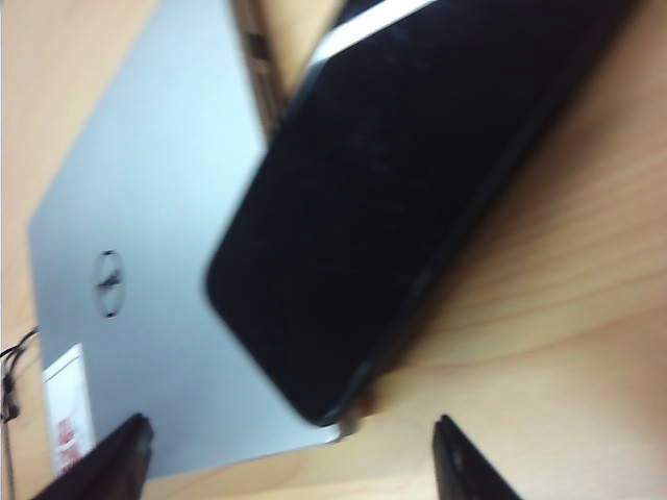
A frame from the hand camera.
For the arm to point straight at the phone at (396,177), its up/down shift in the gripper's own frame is 2.6 cm up.
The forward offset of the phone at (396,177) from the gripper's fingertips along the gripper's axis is 7.1 cm.
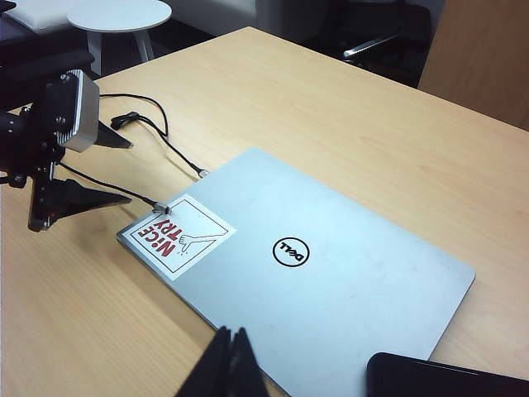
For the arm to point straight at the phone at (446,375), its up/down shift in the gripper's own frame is 20.7 cm down.
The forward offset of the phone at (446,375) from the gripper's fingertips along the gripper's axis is 13.0 cm.
